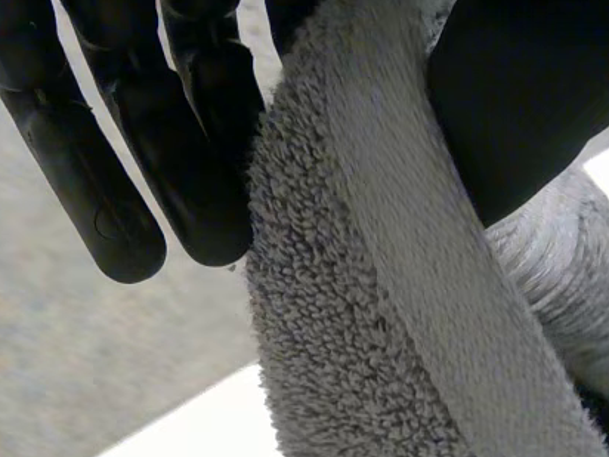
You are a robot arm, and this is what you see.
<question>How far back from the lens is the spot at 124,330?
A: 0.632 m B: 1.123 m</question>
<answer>A</answer>
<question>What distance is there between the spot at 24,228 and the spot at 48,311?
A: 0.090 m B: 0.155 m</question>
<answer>A</answer>
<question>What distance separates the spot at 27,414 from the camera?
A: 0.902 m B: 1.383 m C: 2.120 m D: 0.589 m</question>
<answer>D</answer>
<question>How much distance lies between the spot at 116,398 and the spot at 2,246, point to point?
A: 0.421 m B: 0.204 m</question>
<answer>B</answer>
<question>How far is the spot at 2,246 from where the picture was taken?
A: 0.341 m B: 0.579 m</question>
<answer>B</answer>
